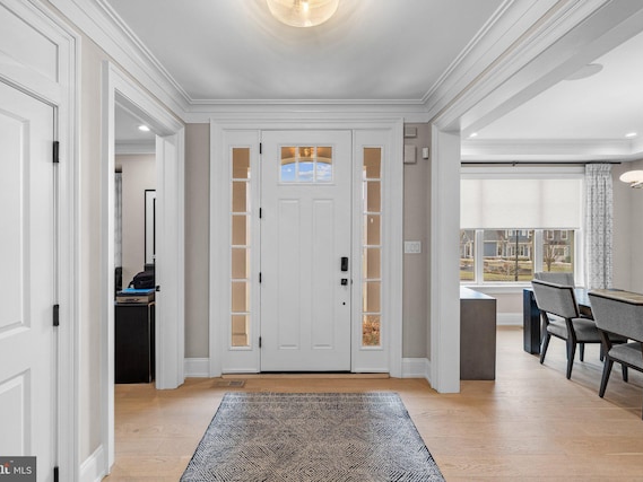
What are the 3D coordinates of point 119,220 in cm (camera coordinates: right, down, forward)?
(-250, -25, 480)

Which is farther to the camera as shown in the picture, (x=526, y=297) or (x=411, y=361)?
(x=526, y=297)

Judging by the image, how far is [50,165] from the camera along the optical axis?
1771 millimetres

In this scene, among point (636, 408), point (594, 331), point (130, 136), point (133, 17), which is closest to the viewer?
point (133, 17)

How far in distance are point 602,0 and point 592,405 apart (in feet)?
9.62

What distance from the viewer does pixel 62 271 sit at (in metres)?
1.84

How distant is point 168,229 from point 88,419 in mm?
1727

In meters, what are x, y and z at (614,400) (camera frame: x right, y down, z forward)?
(2.40, 1.31, 3.20)

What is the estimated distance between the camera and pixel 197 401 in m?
3.14

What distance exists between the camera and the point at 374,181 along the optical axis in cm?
373

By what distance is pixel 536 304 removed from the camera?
14.5ft

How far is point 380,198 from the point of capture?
3.72 m

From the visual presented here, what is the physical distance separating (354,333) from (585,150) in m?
4.30

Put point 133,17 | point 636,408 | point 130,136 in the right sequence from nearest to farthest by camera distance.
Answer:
point 133,17 < point 636,408 < point 130,136

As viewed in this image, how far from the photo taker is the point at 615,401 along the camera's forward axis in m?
3.17

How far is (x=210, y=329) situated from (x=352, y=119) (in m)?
2.38

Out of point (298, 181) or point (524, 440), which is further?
point (298, 181)

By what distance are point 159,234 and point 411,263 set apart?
232 cm

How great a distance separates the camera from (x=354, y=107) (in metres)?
3.64

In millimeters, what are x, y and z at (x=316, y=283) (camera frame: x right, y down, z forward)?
(-44, 411, 3720)

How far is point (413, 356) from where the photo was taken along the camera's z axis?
3709 mm

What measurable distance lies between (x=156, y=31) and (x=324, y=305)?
101 inches
